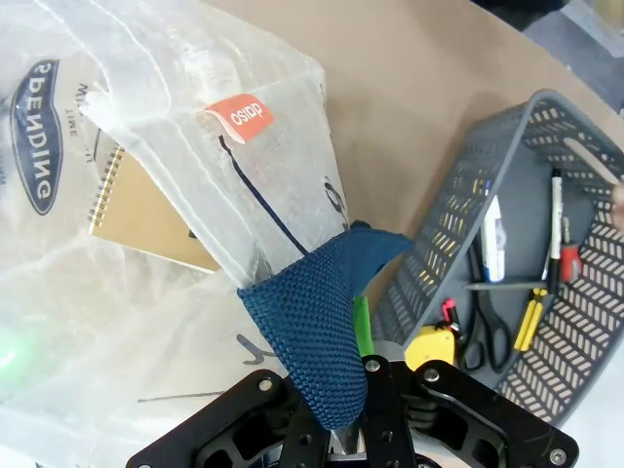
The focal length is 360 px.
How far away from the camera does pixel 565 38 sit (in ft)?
3.292

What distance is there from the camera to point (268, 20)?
326 millimetres

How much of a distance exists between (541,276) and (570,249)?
0.157 feet

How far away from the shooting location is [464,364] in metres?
0.362

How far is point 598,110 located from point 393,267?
0.322 m

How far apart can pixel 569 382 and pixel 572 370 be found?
0.045 ft

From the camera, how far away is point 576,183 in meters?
0.316

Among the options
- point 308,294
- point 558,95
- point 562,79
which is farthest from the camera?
point 562,79

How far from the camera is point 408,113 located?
1.076 ft

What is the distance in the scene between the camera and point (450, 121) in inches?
12.74

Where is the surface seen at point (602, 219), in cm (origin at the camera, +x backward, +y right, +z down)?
(-31.4, 34.7, -2.9)

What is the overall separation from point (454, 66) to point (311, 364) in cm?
34.8

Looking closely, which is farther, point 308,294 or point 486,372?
point 486,372

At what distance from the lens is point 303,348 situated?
81 mm

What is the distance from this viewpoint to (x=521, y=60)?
301mm

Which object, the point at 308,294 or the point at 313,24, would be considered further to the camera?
the point at 313,24

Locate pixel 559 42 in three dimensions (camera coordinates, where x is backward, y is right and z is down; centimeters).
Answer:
(-101.1, 103.1, -82.6)
